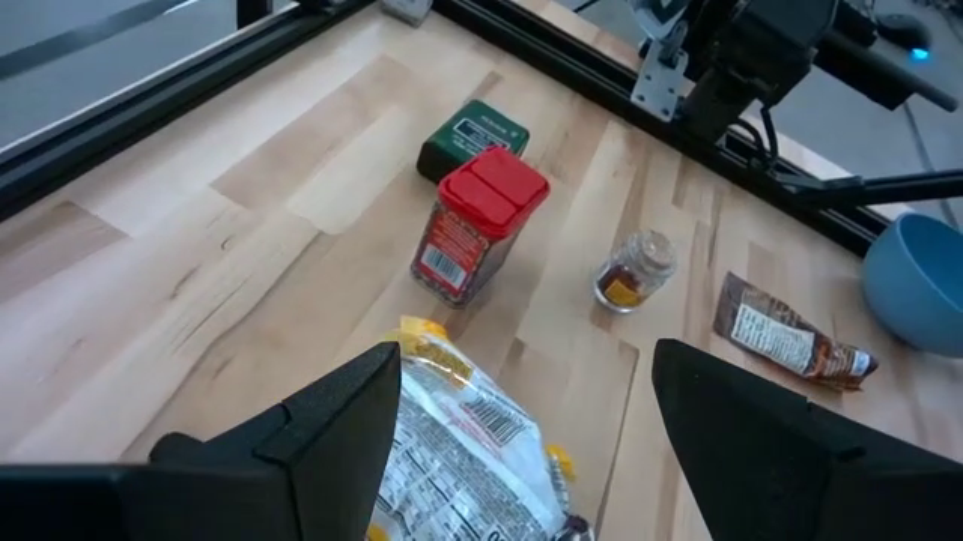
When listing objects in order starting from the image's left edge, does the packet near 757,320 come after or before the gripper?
After.
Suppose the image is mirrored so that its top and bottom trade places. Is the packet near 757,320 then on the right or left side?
Right.
